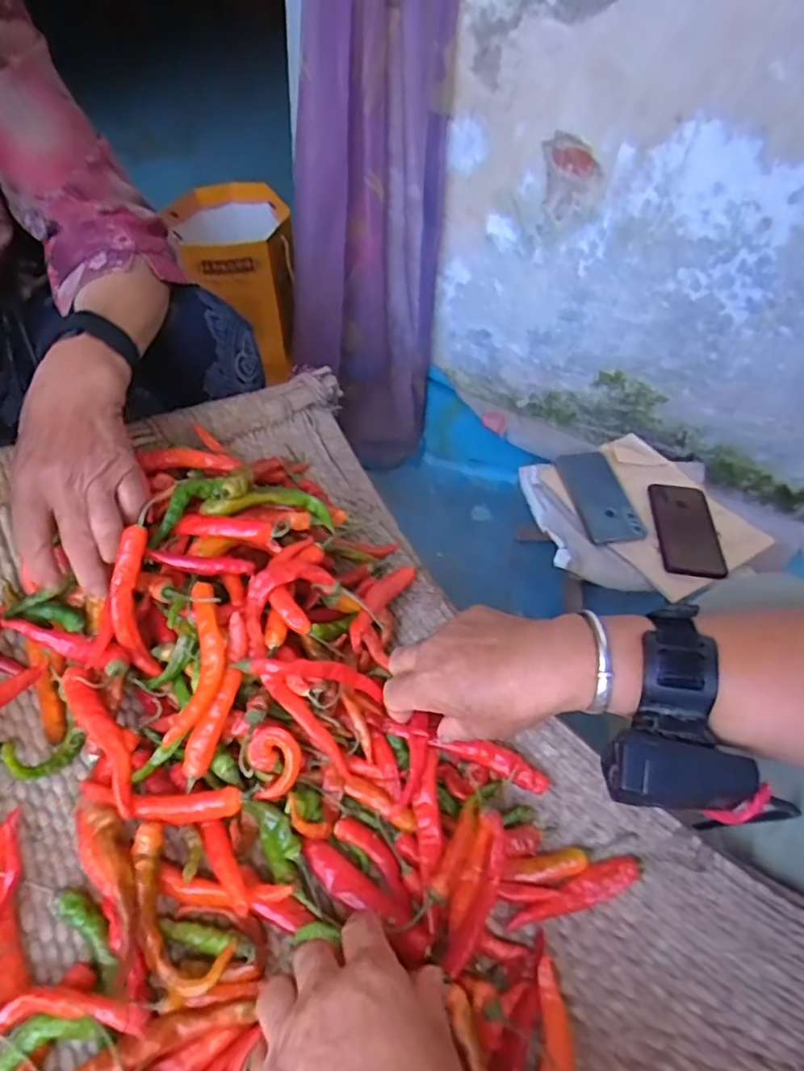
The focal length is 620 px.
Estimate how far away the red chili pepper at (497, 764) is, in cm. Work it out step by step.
Edges: (434, 740), (544, 792)
Real size across the line of sight ≈ 8.0 cm
Size in the image = √((544 − 434)² + (792 − 740)²) = 122 px
Distance = focal length × real size / size in the image = 620 × 8.0 / 122 = 40.7 cm
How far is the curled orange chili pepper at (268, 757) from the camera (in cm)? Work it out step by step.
Edges: (273, 724), (273, 800)
Real size across the line of sight ≈ 4.7 cm
Size in the image = 800 − 724 = 76 px
Distance = focal length × real size / size in the image = 620 × 4.7 / 76 = 38.3 cm
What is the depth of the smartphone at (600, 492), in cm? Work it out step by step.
Edges: (578, 453), (620, 543)
Real size across the line of sight ≈ 13.5 cm
Size in the image = √((620 − 578)² + (543 − 453)²) = 99 px
Distance = focal length × real size / size in the image = 620 × 13.5 / 99 = 84.5 cm
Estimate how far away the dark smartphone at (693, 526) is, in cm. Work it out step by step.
Edges: (674, 485), (698, 577)
Real size across the line of sight ≈ 12.4 cm
Size in the image = √((698 − 674)² + (577 − 485)²) = 95 px
Distance = focal length × real size / size in the image = 620 × 12.4 / 95 = 80.9 cm
